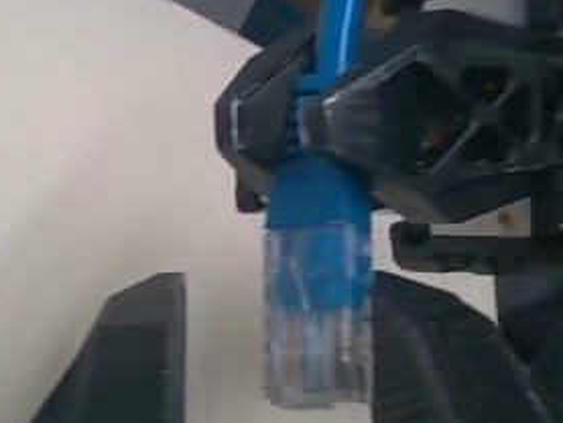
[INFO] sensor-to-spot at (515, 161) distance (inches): 4.7
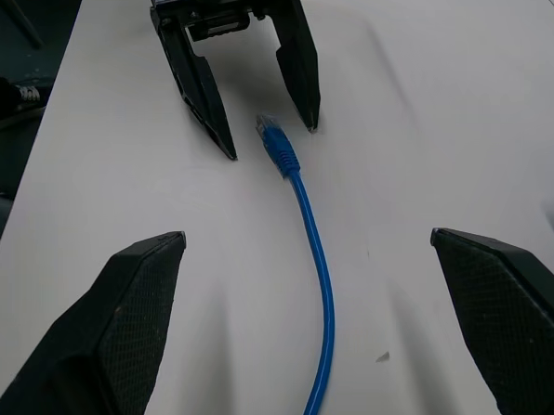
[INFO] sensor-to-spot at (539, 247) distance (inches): 7.4
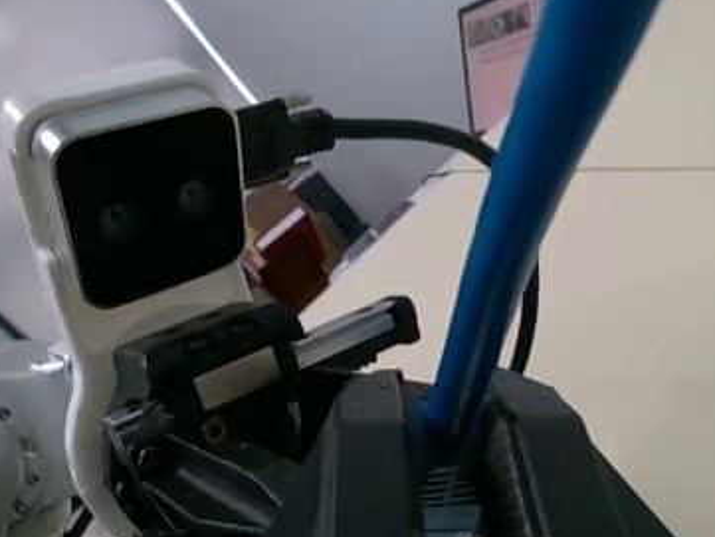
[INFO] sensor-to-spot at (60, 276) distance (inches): 6.5
